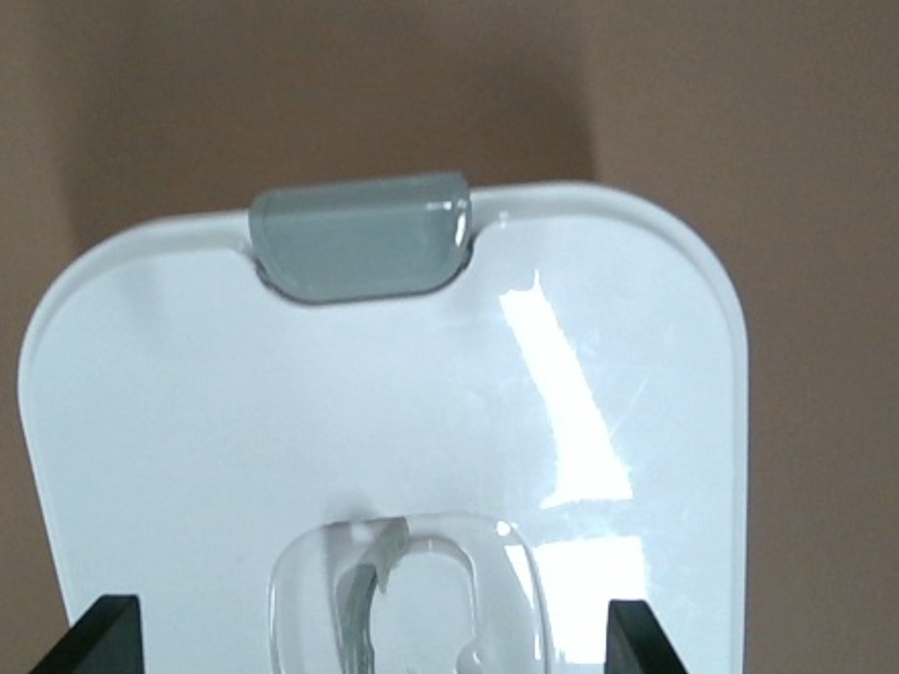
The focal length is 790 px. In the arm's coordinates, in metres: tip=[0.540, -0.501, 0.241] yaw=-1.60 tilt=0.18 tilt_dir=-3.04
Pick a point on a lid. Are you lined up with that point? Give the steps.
Lid: pixel (383, 495)
Spot straight below the gripper: (384, 455)
Error right in the picture ≈ -0.001 m
Error up in the picture ≈ -0.015 m
Picture right, in the arm's axes = (cos(yaw), sin(yaw)) = (cos(-1.60), sin(-1.60)) = (-0.029, -1.000)
Picture up, in the arm's axes = (-sin(yaw), cos(yaw)) = (1.000, -0.029)
Move = error right · picture right + error up · picture up = -0.001 · (-0.029, -1.000) + (-0.015) · (1.000, -0.029) = (-0.015, 0.001) m
New position = tip + move = (0.540, -0.501) + (-0.015, 0.001) = (0.525, -0.500) m
Length of the move = √((-0.015)² + 0.001²) = 0.015 m
Lined up (within 0.02 m)? 0.015 < 0.02, so yes
